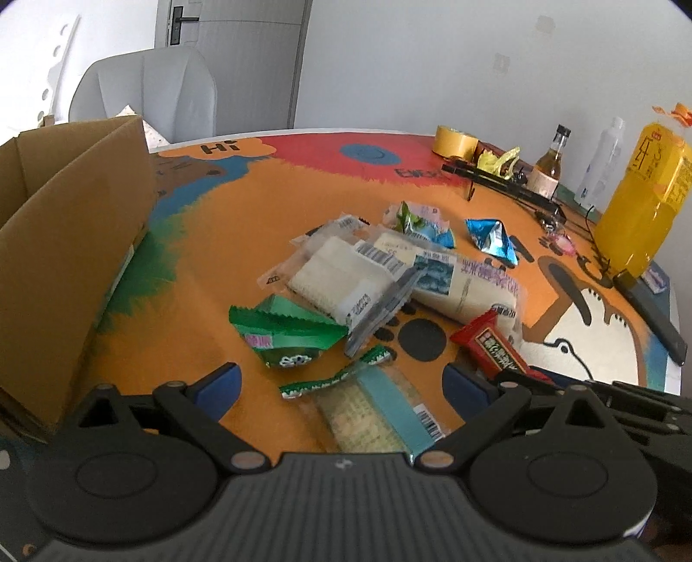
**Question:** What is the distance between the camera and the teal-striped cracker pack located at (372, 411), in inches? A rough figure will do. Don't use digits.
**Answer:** five inches

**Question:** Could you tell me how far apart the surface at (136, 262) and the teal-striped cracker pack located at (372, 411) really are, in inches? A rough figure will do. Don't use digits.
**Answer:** eight inches

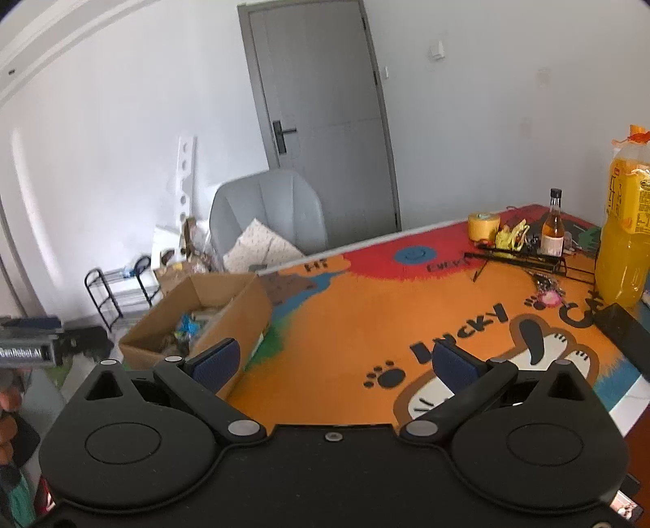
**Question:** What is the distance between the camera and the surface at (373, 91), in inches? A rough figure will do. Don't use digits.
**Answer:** seventy-three inches

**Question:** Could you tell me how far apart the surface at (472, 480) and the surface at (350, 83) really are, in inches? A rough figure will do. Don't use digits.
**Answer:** eighty-six inches

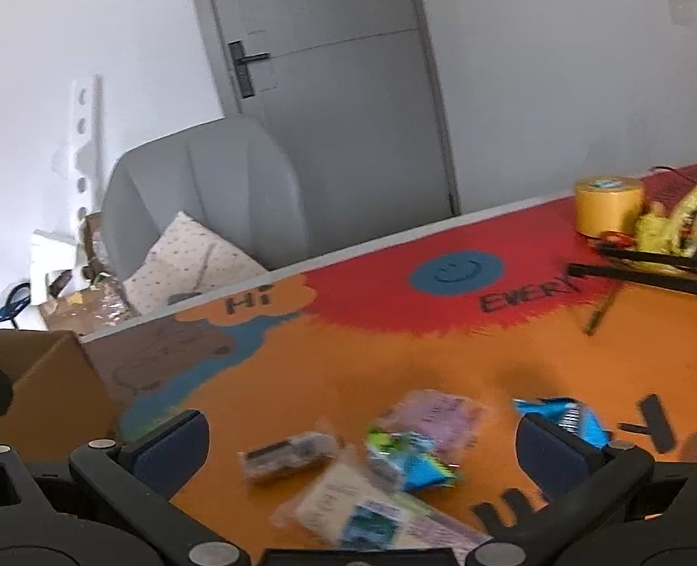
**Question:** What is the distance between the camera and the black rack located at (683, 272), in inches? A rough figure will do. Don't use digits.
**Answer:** fourteen inches

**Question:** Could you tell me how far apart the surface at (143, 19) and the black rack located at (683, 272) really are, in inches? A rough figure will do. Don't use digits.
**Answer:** seventy-five inches

